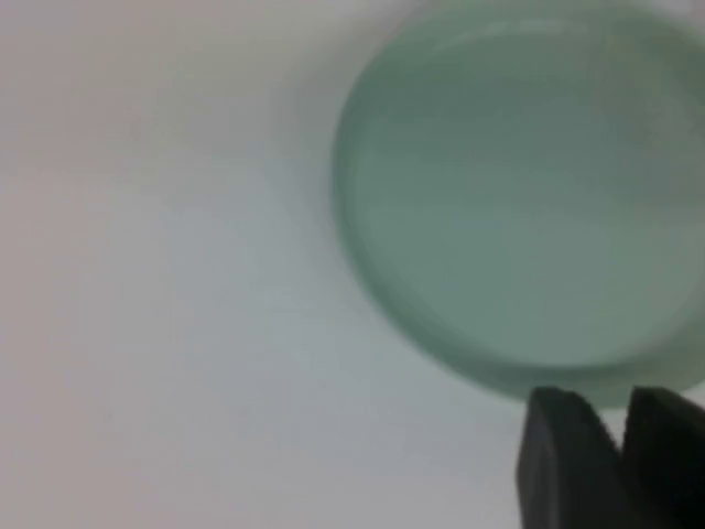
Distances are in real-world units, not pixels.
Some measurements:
<question>Based on this photo, what's the distance between point [380, 301] and point [384, 284]?</question>
<answer>0.7 centimetres.</answer>
<question>Based on this photo, what's the distance between point [371, 466] and point [190, 451]?
Options: 5.1 centimetres | 7.2 centimetres</question>
<answer>7.2 centimetres</answer>
<question>Based on this photo, what's the distance between point [435, 266] and point [255, 419]?
Options: 9.7 centimetres | 15.0 centimetres | 23.1 centimetres | 6.3 centimetres</question>
<answer>9.7 centimetres</answer>
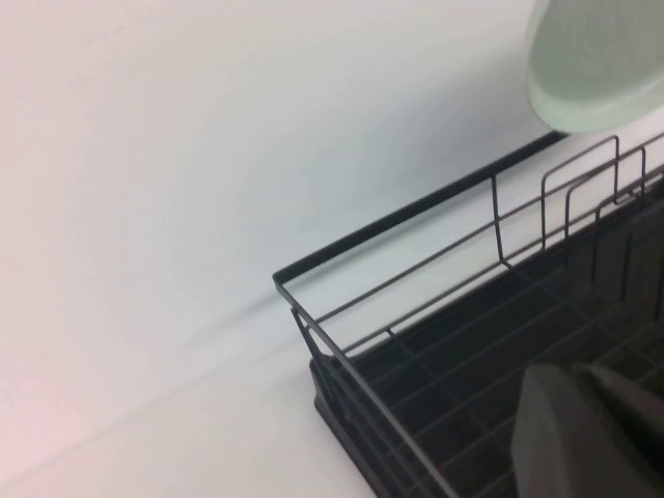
<question>Based on this photo, what's the distance between point [111, 28] and point [71, 398]?
Options: 16.6 centimetres | 9.6 centimetres | 28.7 centimetres | 5.6 centimetres</question>
<answer>28.7 centimetres</answer>
<question>Based on this photo, what's the distance between point [577, 308] and point [521, 250]?
Options: 3.2 centimetres | 5.2 centimetres | 8.3 centimetres</question>
<answer>8.3 centimetres</answer>
<question>Based on this photo, what's the distance between point [502, 35] and point [215, 410]?
Options: 39.6 centimetres | 59.9 centimetres</question>
<answer>39.6 centimetres</answer>
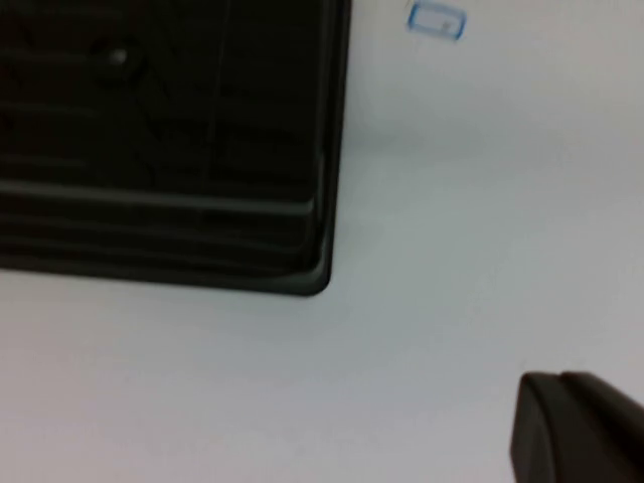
<question>Based on this photo, what's the distance between point [73, 436] and point [125, 127]?
Options: 52.8 centimetres | 30.9 centimetres | 10.6 centimetres | 18.1 centimetres</question>
<answer>18.1 centimetres</answer>
<question>Based on this photo, what's the distance between point [600, 417] and point [298, 288]?
Options: 26.8 centimetres | 6.0 centimetres | 56.8 centimetres | 12.7 centimetres</question>
<answer>26.8 centimetres</answer>
<question>Based on this photo, what's the distance between point [527, 454] and point [310, 323]?
Options: 6.6 centimetres | 3.4 centimetres | 13.0 centimetres | 25.7 centimetres</question>
<answer>25.7 centimetres</answer>
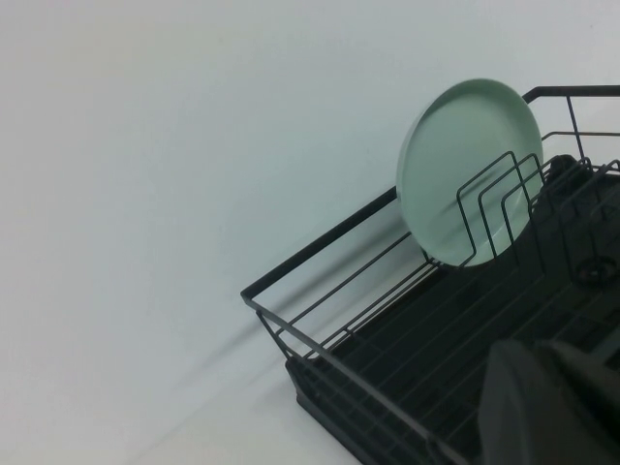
<question>Based on this photo, what's the distance between point [45, 185] and point [159, 330]?
Options: 37.8 centimetres | 175.1 centimetres | 17.5 centimetres | 81.3 centimetres</question>
<answer>17.5 centimetres</answer>
<question>Based on this photo, what's the distance between point [456, 305] and point [319, 387]?
Options: 16.4 centimetres | 7.9 centimetres</question>
<answer>16.4 centimetres</answer>
<question>Based on this photo, what's the distance between point [182, 449] and point [266, 100]?
Options: 70.3 centimetres | 138.1 centimetres | 18.2 centimetres | 35.8 centimetres</question>
<answer>35.8 centimetres</answer>
